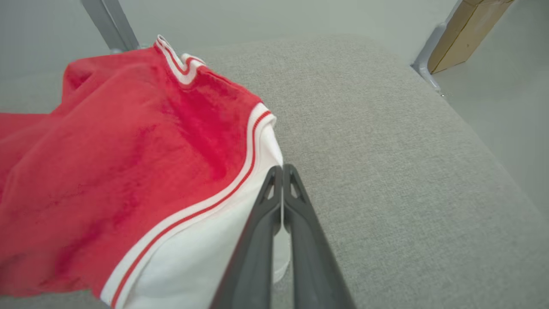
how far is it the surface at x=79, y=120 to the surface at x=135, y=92 approx. 4.6 cm
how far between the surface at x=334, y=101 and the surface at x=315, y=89 approx. 3.0 cm
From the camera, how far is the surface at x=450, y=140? approx. 24.6 cm
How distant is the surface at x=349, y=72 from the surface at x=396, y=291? approx. 26.5 cm
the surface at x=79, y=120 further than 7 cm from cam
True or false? true
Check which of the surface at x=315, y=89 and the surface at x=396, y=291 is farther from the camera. the surface at x=315, y=89
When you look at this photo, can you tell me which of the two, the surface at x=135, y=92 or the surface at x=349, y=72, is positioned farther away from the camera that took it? the surface at x=349, y=72
